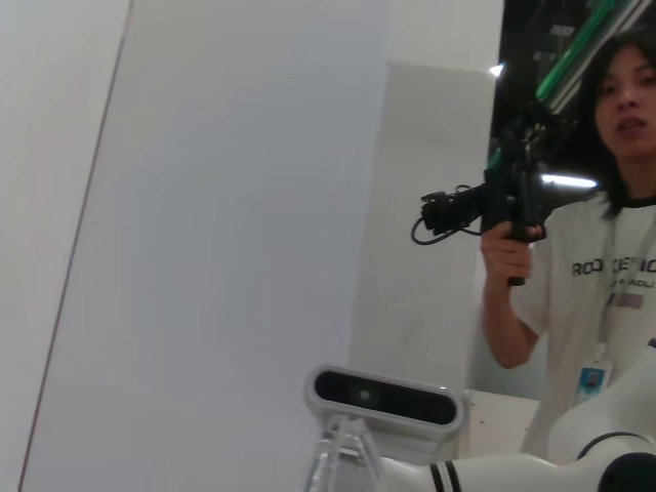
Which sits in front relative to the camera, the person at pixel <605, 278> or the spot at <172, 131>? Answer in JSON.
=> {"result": "spot at <172, 131>"}
